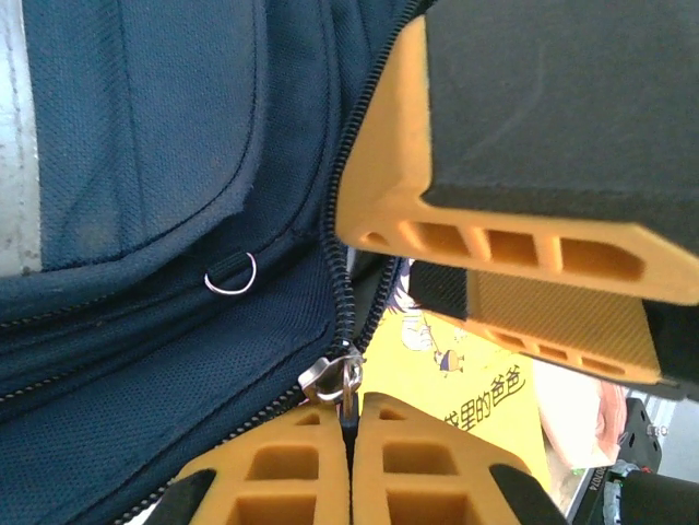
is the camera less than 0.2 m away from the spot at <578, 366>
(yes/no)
yes

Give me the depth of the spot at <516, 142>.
Approximately 4.9 cm.

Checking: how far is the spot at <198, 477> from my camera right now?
Around 6.2 cm.

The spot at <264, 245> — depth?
Around 12.3 cm.

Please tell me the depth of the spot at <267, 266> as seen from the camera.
Approximately 12.2 cm.

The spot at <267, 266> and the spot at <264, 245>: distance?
Close to 0.6 cm.

